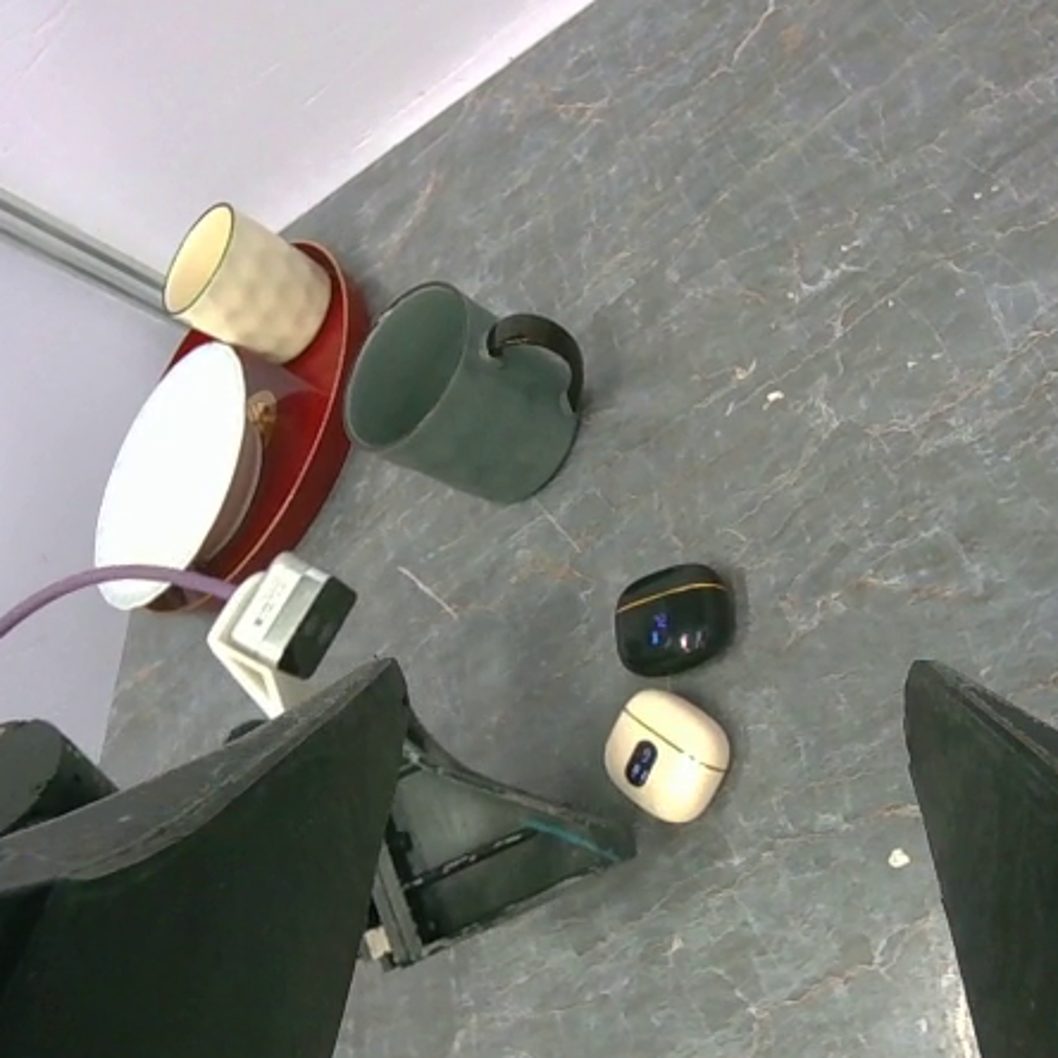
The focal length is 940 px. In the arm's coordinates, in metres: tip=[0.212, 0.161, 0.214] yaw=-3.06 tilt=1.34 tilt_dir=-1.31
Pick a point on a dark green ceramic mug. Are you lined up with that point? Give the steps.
Dark green ceramic mug: at (461, 394)
Spot straight below the gripper: (1044, 820)
Error right in the picture: about -0.202 m
Error up in the picture: about 0.197 m
Picture right, in the arm's axes = (cos(yaw), sin(yaw)) = (cos(-3.06), sin(-3.06)) = (-0.997, -0.082)
Picture up, in the arm's axes = (-sin(yaw), cos(yaw)) = (0.082, -0.997)
Move = error right * picture right + error up * picture up = -0.202 * (-0.997, -0.082) + 0.197 * (0.082, -0.997) = (0.218, -0.180) m
Target = tip + move = (0.212, 0.161) + (0.218, -0.180) = (0.430, -0.019) m
Length of the move = sqrt(0.218^2 + (-0.180)^2) = 0.283 m
Lined up (within 0.02 m)? 0.283 >= 0.02, so no
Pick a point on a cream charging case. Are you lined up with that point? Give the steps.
Cream charging case: at (666, 747)
Spot straight below the gripper: (1044, 820)
Error right in the picture: about -0.131 m
Error up in the picture: about 0.037 m
Picture right, in the arm's axes = (cos(yaw), sin(yaw)) = (cos(-3.06), sin(-3.06)) = (-0.997, -0.082)
Picture up, in the arm's axes = (-sin(yaw), cos(yaw)) = (0.082, -0.997)
Move = error right * picture right + error up * picture up = -0.131 * (-0.997, -0.082) + 0.037 * (0.082, -0.997) = (0.134, -0.026) m
Target = tip + move = (0.212, 0.161) + (0.134, -0.026) = (0.346, 0.135) m
Length of the move = sqrt(0.134^2 + (-0.026)^2) = 0.136 m
Lined up (within 0.02 m)? 0.136 >= 0.02, so no
